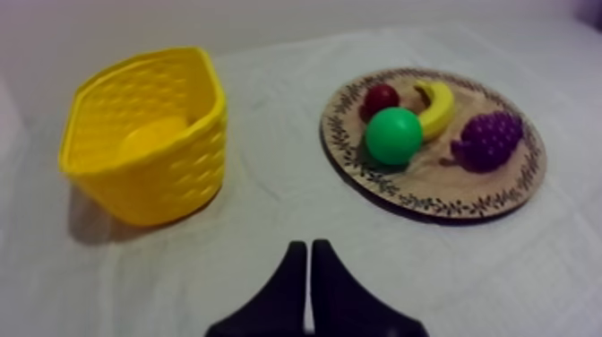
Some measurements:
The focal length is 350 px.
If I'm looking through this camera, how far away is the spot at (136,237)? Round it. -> 14 inches
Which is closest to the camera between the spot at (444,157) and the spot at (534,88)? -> the spot at (444,157)
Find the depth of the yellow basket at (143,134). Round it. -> 19 inches
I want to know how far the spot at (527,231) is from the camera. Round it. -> 12 inches
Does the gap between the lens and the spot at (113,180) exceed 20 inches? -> no
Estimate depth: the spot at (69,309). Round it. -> 11 inches
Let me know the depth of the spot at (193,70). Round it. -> 18 inches
